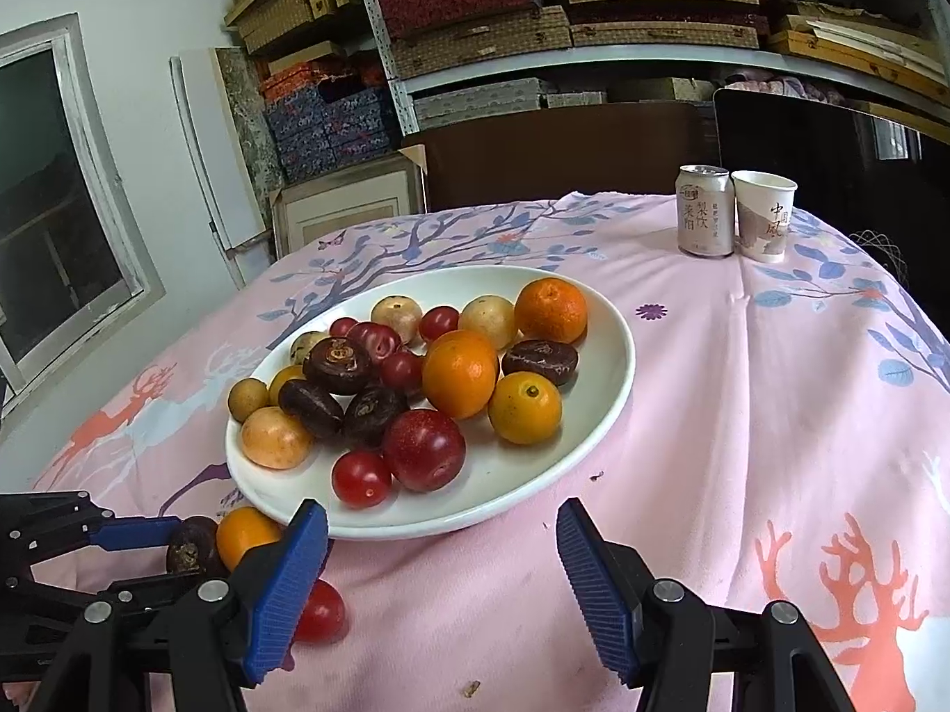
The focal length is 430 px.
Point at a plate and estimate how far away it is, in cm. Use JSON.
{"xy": [501, 473], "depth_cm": 20.6}
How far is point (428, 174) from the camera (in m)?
1.201
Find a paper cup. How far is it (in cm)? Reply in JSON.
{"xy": [763, 197], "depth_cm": 28.7}
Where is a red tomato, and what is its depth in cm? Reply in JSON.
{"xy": [423, 442], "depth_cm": 18.9}
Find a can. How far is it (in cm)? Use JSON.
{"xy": [705, 190], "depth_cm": 32.2}
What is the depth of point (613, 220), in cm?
48.3
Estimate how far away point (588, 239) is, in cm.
44.8
